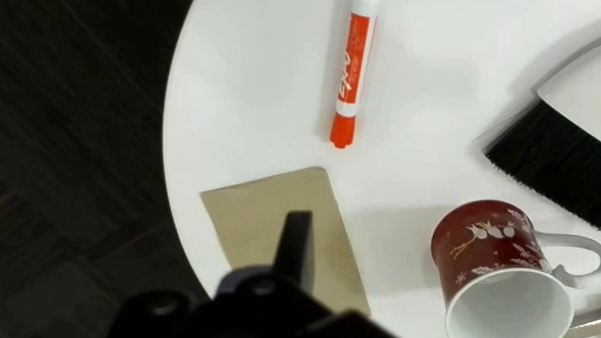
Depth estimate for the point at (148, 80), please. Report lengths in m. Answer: 1.183 metres.
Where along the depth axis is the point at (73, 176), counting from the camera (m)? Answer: 1.311 metres.
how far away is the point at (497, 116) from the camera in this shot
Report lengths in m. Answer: 0.419 metres.
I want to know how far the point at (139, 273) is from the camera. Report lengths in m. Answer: 1.447 metres.
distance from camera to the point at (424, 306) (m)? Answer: 0.521 metres.
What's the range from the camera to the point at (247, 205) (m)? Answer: 0.473 metres.
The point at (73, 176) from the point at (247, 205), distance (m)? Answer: 0.959 metres.
